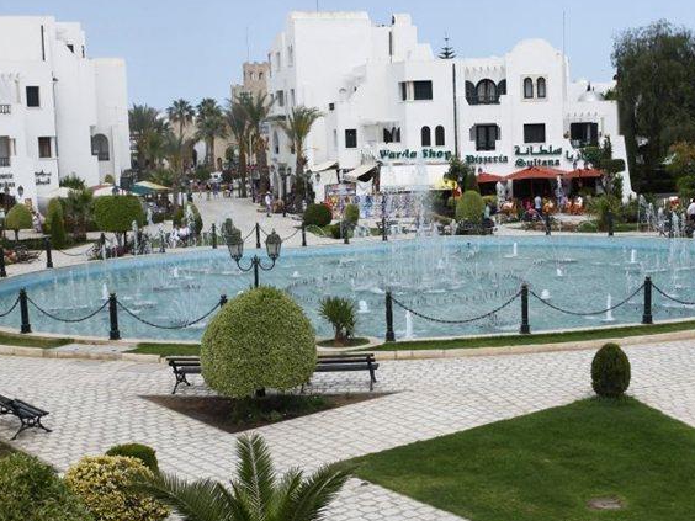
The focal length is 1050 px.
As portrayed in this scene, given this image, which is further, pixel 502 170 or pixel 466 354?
pixel 502 170

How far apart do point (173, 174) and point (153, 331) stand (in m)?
40.6

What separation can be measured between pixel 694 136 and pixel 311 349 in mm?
51883

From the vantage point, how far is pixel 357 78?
59892 millimetres

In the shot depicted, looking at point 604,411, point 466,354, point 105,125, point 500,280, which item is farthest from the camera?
point 105,125

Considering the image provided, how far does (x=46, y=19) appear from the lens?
5792 cm

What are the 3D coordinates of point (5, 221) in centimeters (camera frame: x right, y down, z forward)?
(-1307, -151, 4051)

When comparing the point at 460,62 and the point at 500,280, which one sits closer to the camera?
the point at 500,280

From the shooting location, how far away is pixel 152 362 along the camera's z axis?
59.9ft

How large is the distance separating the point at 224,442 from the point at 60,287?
752 inches

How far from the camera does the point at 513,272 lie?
2990 centimetres

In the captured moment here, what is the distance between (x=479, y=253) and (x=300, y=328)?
22.9 meters

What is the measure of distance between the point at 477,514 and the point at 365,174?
150 feet

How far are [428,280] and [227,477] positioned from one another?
17752 mm

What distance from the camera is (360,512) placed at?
10442mm

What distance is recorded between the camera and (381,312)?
23506mm

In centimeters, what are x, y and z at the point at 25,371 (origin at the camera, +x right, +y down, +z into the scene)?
(-549, 189, 1804)

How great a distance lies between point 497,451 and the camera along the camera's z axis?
12.1 m

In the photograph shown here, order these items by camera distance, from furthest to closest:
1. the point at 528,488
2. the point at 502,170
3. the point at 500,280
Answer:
the point at 502,170, the point at 500,280, the point at 528,488

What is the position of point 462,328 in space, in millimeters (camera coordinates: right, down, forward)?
(2334, 1373, 21215)

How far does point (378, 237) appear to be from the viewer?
40168 millimetres

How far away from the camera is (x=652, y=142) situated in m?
63.2

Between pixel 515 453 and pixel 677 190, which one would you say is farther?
pixel 677 190
